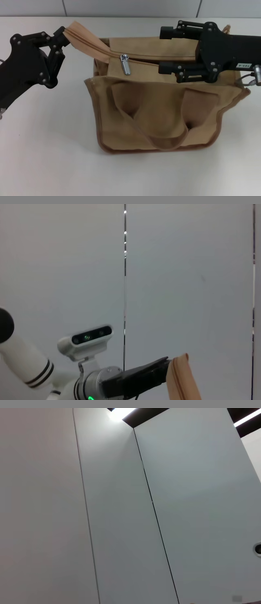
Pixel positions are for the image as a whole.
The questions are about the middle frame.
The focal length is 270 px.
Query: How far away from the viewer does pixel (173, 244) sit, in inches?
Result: Estimated at 32.4 inches.
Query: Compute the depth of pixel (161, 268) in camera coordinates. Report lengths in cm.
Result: Depth: 82.2 centimeters.
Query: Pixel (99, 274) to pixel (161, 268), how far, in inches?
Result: It comes to 7.4 inches.
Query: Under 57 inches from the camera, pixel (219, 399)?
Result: Yes.
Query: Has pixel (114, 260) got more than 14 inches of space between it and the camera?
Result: Yes.
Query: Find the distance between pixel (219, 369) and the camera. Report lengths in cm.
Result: Somewhere near 83.7 centimeters.
